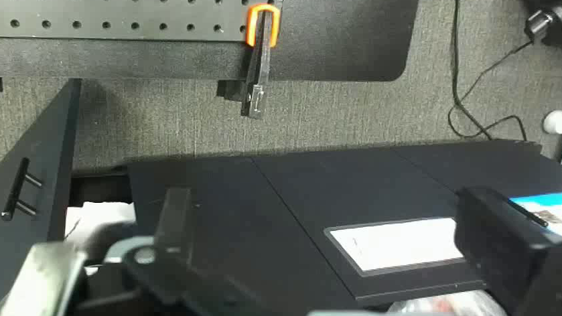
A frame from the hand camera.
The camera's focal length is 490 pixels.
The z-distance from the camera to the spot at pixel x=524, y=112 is 1576 millimetres.
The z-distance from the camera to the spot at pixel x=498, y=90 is 1515 millimetres.
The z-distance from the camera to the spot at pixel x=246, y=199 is 947 millimetres.
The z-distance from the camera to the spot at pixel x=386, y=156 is 1175 millimetres.
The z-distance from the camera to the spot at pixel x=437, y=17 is 1364 millimetres.
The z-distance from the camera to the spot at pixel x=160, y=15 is 430 millimetres.
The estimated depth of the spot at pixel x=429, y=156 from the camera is 1123 millimetres.
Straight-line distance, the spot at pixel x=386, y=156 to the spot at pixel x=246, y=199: 396 millimetres.
